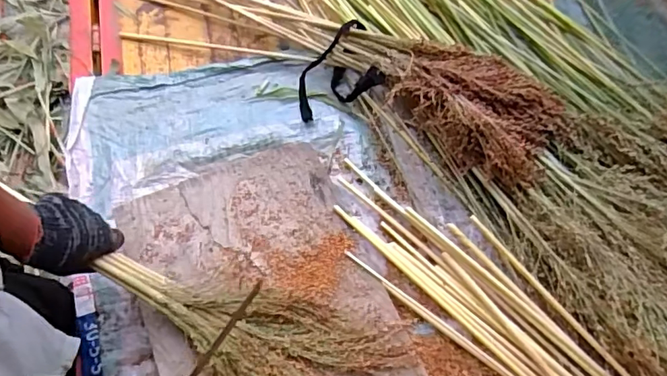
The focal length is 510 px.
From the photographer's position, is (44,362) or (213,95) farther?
(213,95)

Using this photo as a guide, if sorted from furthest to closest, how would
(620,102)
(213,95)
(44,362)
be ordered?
(213,95)
(620,102)
(44,362)

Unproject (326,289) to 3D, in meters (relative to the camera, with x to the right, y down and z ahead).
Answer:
(-0.010, 0.134, 0.679)

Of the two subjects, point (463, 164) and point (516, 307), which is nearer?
point (516, 307)

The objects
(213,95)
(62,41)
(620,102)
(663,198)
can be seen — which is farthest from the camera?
(62,41)

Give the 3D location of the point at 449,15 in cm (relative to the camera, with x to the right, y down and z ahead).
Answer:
(19.9, -29.7, 88.5)

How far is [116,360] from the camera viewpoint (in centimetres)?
67.9

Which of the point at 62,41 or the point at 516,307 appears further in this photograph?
the point at 62,41

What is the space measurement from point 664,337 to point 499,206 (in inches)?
9.91

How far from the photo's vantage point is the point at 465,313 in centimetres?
70.5

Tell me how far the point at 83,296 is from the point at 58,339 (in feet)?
0.744

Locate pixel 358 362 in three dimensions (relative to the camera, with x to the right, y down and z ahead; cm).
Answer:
(3.0, 21.1, 62.9)

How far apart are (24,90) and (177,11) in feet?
2.620

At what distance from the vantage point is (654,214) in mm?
667

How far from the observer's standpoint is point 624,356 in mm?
652

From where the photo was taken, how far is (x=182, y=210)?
2.360 ft

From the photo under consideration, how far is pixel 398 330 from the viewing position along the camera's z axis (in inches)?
25.65

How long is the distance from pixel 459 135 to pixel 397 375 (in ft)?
1.119

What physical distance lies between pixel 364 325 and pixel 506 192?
0.292 meters

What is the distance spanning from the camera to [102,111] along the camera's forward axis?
2.768ft

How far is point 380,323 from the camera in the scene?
645 mm

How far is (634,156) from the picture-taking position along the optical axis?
0.718m

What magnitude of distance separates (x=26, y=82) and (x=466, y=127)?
1380mm
